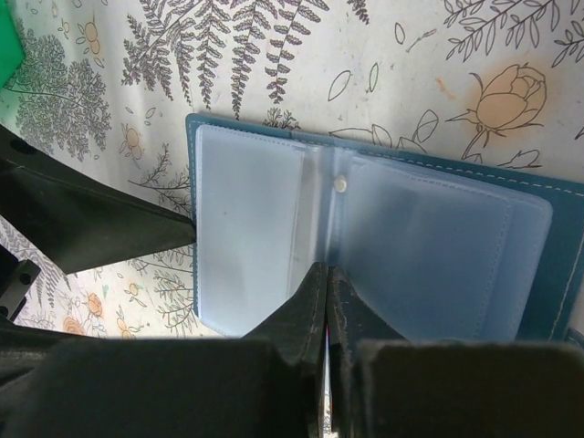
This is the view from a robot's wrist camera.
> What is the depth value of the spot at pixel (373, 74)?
Depth: 5.0 in.
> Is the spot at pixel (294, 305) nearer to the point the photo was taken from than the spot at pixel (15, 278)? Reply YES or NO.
YES
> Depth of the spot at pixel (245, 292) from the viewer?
Depth: 6.9 in.
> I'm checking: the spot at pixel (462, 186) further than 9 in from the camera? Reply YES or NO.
NO
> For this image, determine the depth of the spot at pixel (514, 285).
Roughly 4.2 in.
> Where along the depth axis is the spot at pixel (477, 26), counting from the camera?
About 4.2 in.
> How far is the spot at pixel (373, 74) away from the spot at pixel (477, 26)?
About 1.3 in.
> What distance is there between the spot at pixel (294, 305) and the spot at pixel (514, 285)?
Roughly 2.5 in in a straight line.
